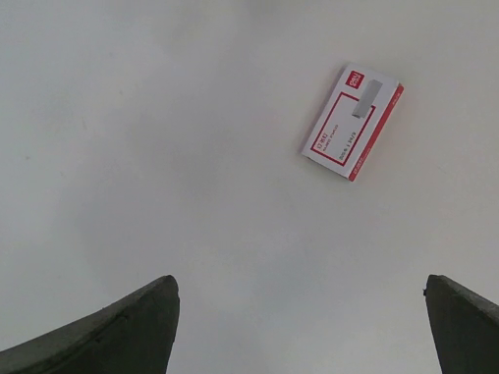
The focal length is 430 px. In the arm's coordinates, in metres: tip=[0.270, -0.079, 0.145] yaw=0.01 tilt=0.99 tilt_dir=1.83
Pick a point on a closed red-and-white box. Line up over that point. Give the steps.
Closed red-and-white box: pixel (352, 121)
Spot straight below the gripper: (377, 274)
Gap right in the image ≈ -0.014 m
Gap up in the image ≈ 0.101 m
Image right, in the arm's axes = (cos(yaw), sin(yaw)) = (cos(0.01), sin(0.01)) = (1.000, 0.010)
Image up, in the arm's axes = (-sin(yaw), cos(yaw)) = (-0.010, 1.000)
Move = gap right × image right + gap up × image up = -0.014 × (1.000, 0.010) + 0.101 × (-0.010, 1.000) = (-0.015, 0.101) m
Goal = tip + move = (0.270, -0.079) + (-0.015, 0.101) = (0.255, 0.022) m
Length of the move = √((-0.015)² + 0.101²) = 0.102 m
Lined up to begin with (within 0.02 m)? 0.102 ≥ 0.02, so no
